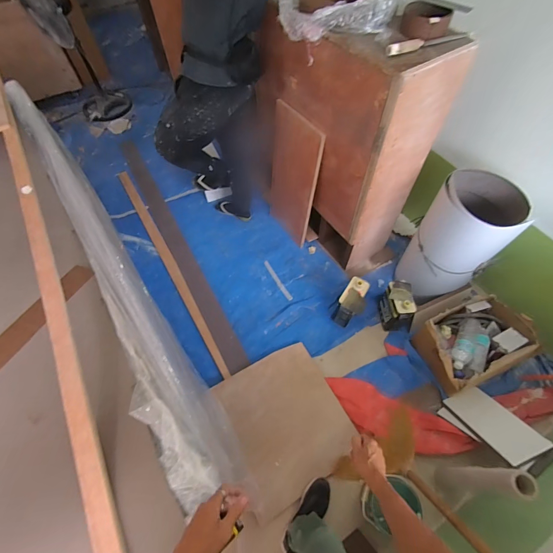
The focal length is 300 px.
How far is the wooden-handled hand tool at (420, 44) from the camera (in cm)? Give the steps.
Opposite edges: (385, 53), (466, 33)
True size parallel to the image plane ~ 25.4 cm
Size in pixels = sqrt((466 - 385)**2 + (53 - 33)**2) = 83 px
Distance = focal length * true size / size in pixels = 300 * 25.4 / 83 = 91.8 cm
